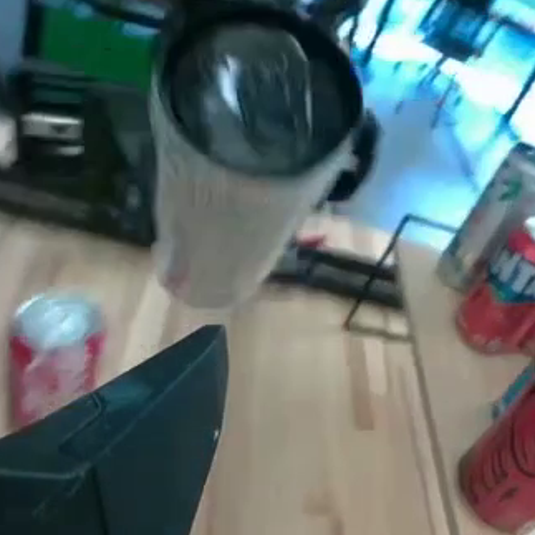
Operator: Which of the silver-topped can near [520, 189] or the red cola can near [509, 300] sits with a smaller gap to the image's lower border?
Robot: The red cola can.
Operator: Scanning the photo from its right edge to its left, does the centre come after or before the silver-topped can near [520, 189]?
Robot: After.
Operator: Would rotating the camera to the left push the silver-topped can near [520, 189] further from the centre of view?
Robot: Yes.
